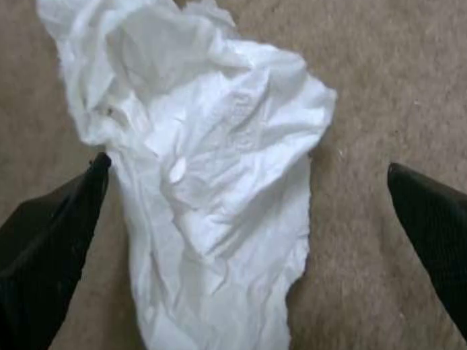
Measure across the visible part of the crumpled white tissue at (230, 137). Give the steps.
Physical span ≈ 8.4 cm
Opposite edges: (116, 175), (334, 104)
Apparent span = √((334 - 116)² + (175 - 104)²) = 229 px
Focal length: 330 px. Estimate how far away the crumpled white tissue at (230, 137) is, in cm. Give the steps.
Distance = focal length · physical span / apparent span = 330 · 8.4 / 229 = 12.1 cm
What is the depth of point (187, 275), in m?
0.111
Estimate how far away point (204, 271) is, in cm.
11.3
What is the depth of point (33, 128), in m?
0.142
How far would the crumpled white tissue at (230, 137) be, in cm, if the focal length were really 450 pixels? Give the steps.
Distance = focal length · physical span / apparent span = 450 · 8.4 / 229 = 16.5 cm
